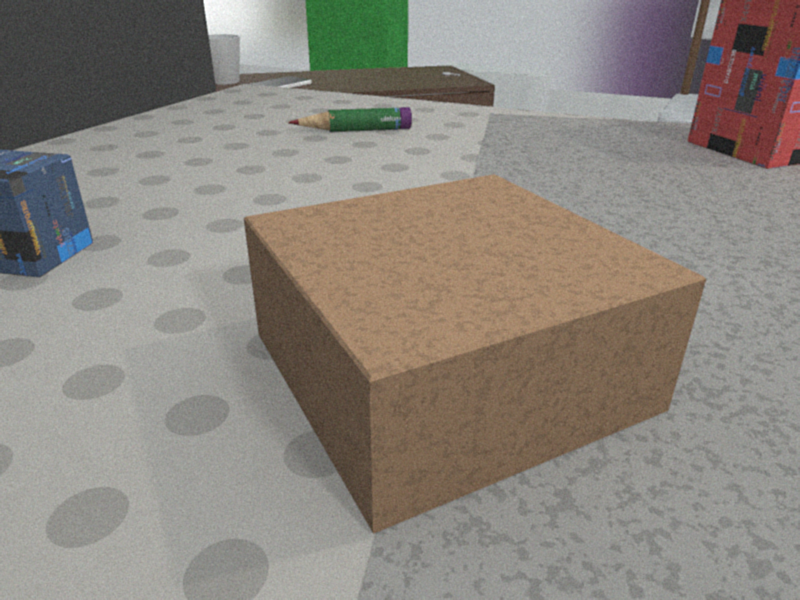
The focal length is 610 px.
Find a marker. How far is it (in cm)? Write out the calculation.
Location: (359, 119)
Endpoints: (289, 122), (411, 118)
Apparent size = √((411 - 289)² + (122 - 118)²) = 122 px
Actual size ≈ 9.7 cm
Depth = focal length × actual size / apparent size = 610 × 9.7 / 122 = 48.5 cm
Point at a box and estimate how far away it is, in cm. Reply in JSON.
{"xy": [462, 334], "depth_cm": 14.2}
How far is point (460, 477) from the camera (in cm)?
15.6
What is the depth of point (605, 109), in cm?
397.8
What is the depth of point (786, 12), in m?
0.380
